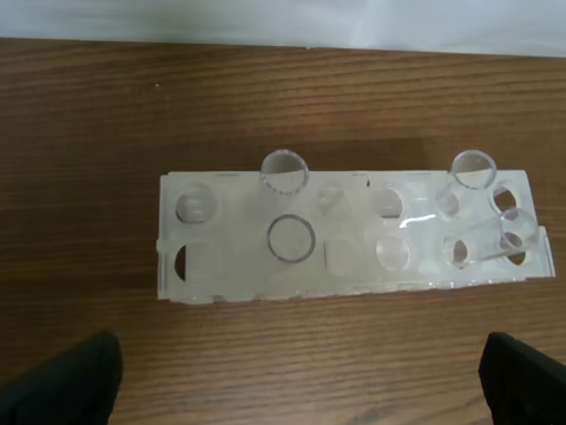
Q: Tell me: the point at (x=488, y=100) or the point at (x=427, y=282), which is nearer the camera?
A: The point at (x=427, y=282)
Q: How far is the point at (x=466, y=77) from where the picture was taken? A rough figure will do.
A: About 12 inches
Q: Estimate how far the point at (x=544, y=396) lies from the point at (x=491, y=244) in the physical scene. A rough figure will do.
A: About 5 inches
